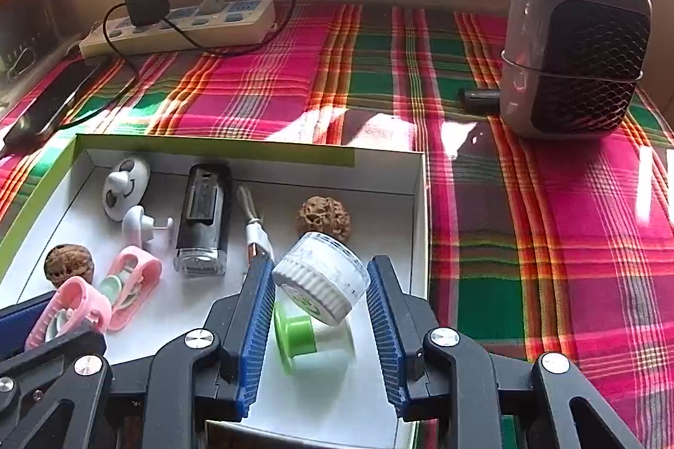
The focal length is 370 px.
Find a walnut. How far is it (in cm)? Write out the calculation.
Location: (324, 214)
Endpoints: (299, 213), (350, 222)
Apparent span = √((350 − 299)² + (222 − 213)²) = 52 px
Real span ≈ 2.6 cm
Distance = focal length × real span / apparent span = 370 × 2.6 / 52 = 18.5 cm
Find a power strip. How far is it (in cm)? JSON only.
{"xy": [246, 22], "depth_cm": 35.9}
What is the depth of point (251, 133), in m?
0.265
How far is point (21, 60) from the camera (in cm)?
42.0
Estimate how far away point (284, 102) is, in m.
0.295
